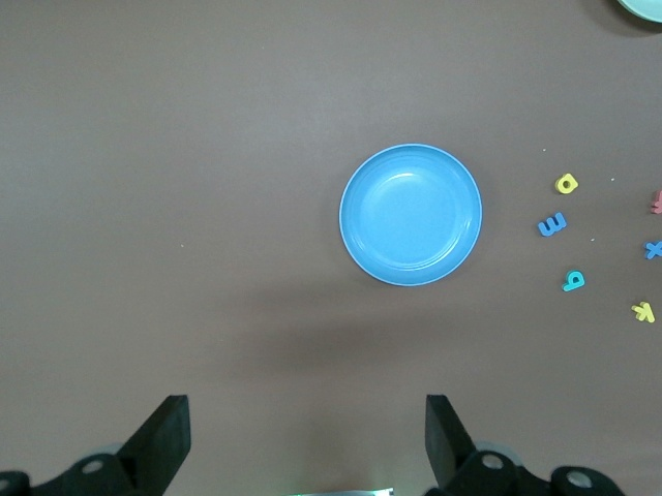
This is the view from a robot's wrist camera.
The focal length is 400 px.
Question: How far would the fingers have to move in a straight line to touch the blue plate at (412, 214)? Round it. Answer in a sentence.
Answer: The blue plate at (412, 214) is located 17 inches from the end effector's fingertips.

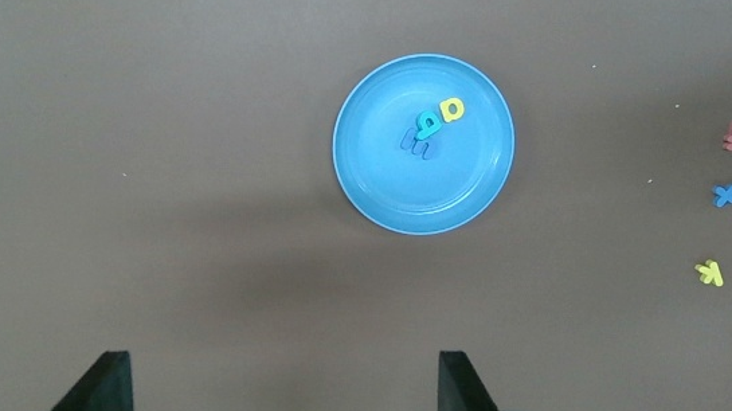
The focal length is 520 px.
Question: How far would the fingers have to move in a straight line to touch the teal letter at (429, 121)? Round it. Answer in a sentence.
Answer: The teal letter at (429, 121) is located 17 inches from the end effector's fingertips.

